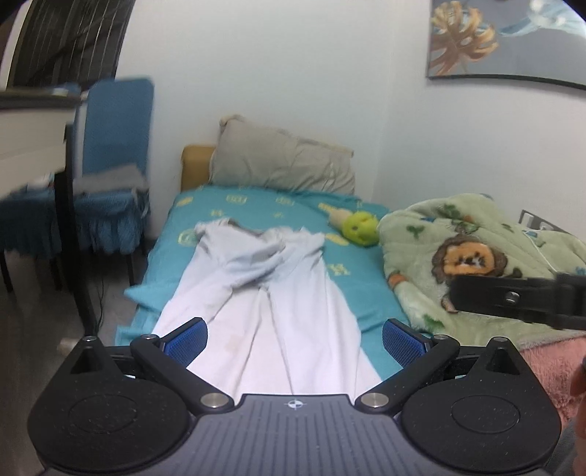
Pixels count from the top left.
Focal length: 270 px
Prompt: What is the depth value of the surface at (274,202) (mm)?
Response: 1029 millimetres or so.

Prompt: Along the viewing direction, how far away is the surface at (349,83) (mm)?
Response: About 1274 millimetres from the camera.

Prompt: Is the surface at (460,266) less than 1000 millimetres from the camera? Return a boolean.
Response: true

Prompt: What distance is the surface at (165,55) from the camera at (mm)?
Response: Its depth is about 949 millimetres.

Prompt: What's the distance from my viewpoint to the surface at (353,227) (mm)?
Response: 808 millimetres or so.

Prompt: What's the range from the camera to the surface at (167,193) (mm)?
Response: The surface at (167,193) sits about 1257 millimetres away.

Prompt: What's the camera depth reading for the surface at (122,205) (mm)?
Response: That's 824 millimetres.

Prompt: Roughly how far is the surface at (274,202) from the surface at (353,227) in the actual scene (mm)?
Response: Roughly 358 millimetres in a straight line.

